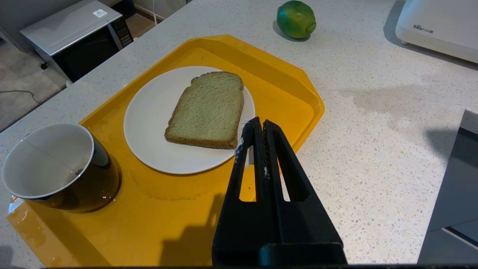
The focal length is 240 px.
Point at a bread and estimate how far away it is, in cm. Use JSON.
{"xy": [207, 110], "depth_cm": 36.5}
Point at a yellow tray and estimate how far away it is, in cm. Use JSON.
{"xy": [298, 89], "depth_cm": 40.9}
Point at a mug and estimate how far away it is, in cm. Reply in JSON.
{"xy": [56, 168], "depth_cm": 29.9}
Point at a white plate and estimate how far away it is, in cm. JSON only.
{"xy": [149, 149], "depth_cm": 35.0}
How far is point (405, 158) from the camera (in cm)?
35.5
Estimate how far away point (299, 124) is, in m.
0.388
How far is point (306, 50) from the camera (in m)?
0.481
